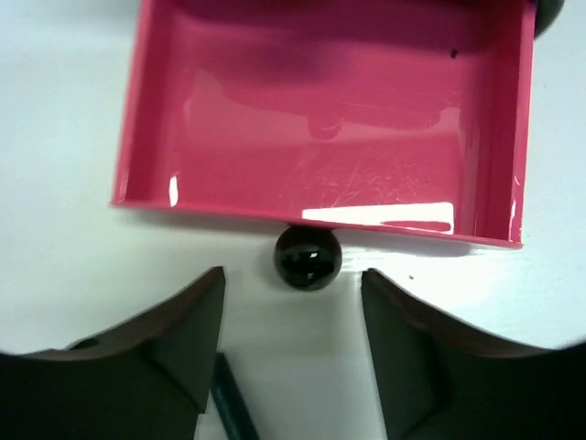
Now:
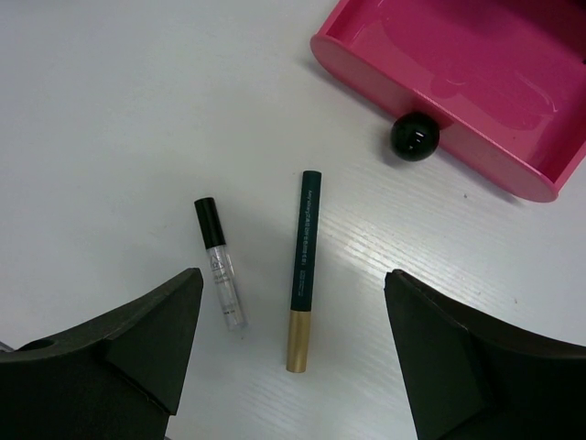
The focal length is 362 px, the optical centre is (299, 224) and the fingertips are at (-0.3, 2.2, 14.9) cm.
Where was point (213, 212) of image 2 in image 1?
out of view
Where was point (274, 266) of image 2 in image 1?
out of view
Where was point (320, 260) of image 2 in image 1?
out of view
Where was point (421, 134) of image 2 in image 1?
[313, 253]
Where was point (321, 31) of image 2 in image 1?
[116, 198]
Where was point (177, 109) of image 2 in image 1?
out of view
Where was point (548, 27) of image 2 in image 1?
[393, 38]
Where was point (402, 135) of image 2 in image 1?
[291, 264]
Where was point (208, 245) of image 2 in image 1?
out of view
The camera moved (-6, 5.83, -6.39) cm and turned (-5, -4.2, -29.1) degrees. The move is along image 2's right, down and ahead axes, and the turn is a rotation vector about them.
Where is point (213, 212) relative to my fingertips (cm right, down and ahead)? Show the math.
In image 1: out of view, so can't triangulate
Depth by eye ≈ 24.2 cm
Right of the camera = (x − centre x) × depth ÷ focal length = (213 − 299) × 24.2 ÷ 362 = -5.7 cm
Down from the camera = (y − centre y) × depth ÷ focal length = (212 − 224) × 24.2 ÷ 362 = -0.8 cm
From the fingertips = (right, down, depth) − fingertips = (-5.7, -0.8, 24.2) − (-0.3, 2.2, 14.9) = (-5.4, -3.0, 9.3) cm
Between the fingers? no
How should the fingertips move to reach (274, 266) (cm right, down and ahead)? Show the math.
In image 1: out of view, so can't triangulate
Depth by eye ≈ 24.5 cm
Right of the camera = (x − centre x) × depth ÷ focal length = (274 − 299) × 24.5 ÷ 362 = -1.7 cm
Down from the camera = (y − centre y) × depth ÷ focal length = (266 − 224) × 24.5 ÷ 362 = 2.8 cm
From the fingertips = (right, down, depth) − fingertips = (-1.7, 2.8, 24.5) − (-0.3, 2.2, 14.9) = (-1.4, 0.6, 9.6) cm
Between the fingers? no
